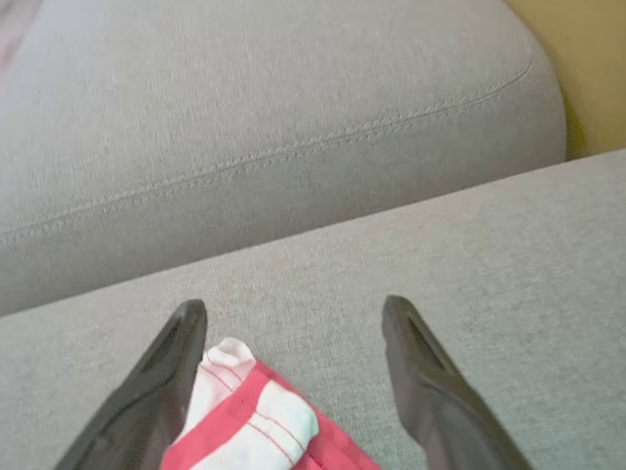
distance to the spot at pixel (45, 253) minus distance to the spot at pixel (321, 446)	20.9cm
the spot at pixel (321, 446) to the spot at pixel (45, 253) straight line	30.6cm
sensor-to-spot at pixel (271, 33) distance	38.4cm
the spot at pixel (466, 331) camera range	17.4cm
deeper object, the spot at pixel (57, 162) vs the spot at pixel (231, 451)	the spot at pixel (57, 162)
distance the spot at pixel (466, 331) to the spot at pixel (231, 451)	10.0cm
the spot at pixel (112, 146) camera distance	34.8cm
